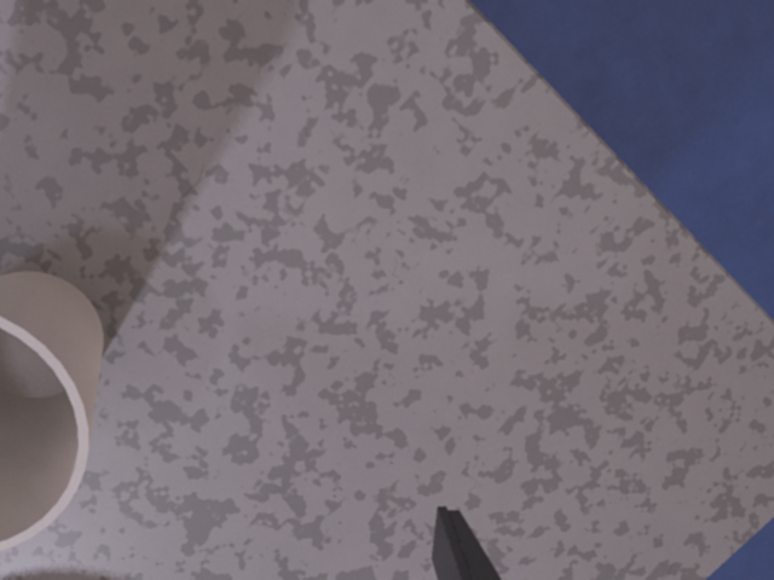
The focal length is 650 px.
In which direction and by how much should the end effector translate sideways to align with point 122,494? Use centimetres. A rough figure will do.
Maybe 6 centimetres to the left.
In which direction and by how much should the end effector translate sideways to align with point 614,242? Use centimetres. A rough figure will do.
Maybe 17 centimetres to the right.
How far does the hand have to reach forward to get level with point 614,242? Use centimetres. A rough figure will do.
About 16 centimetres.
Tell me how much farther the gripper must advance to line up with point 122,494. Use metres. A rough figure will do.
Around 0.13 metres forward.
